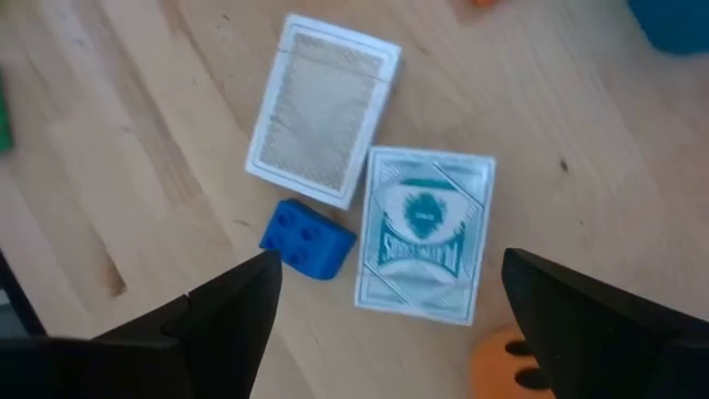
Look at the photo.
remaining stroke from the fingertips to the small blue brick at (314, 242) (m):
0.087
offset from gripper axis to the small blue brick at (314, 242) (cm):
left: 3.5 and down: 3.8
